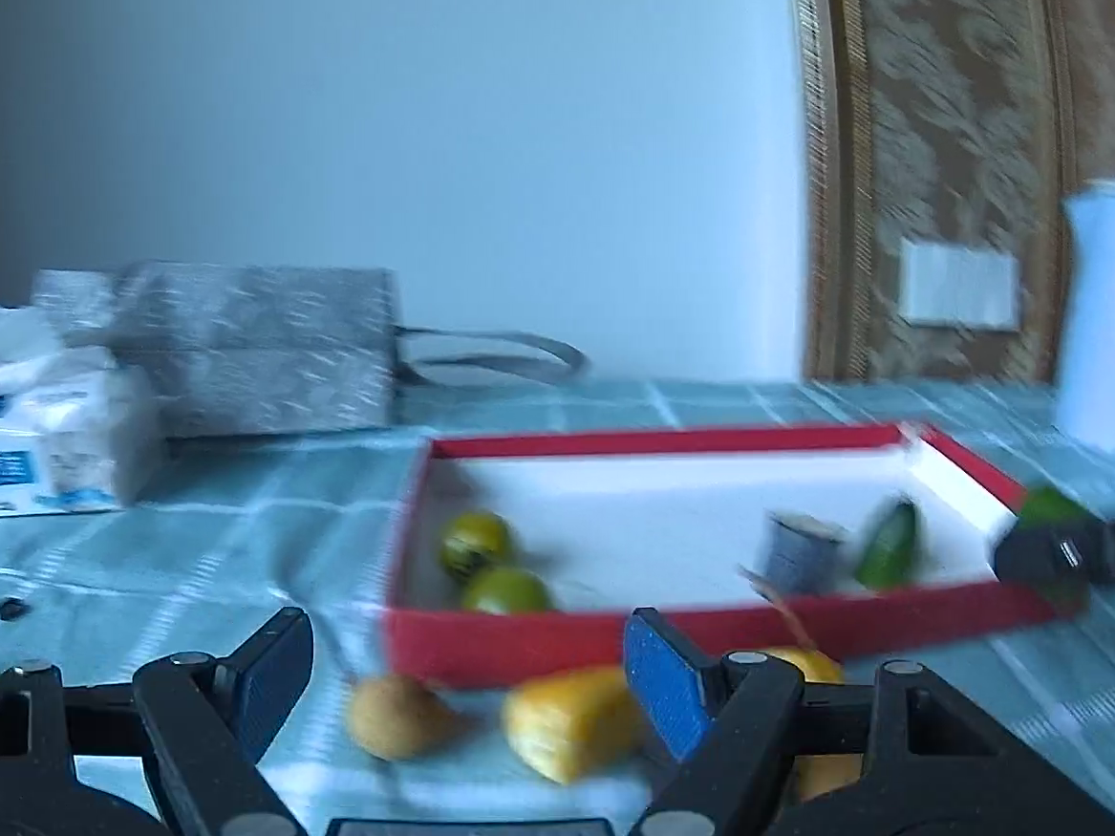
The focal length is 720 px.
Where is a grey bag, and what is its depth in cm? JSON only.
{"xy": [241, 350], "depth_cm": 50.1}
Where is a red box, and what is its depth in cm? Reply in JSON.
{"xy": [623, 519], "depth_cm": 36.6}
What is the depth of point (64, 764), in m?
0.066
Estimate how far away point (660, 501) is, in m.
0.385
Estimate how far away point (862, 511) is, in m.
0.356
